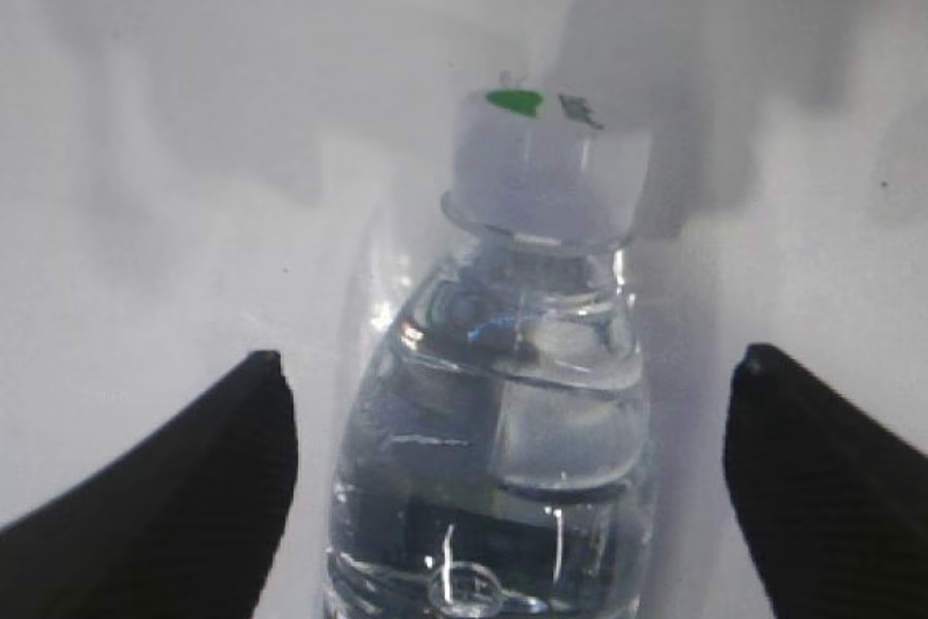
The bottle at (539, 407) is located 1.4 inches from the end effector's fingertips.
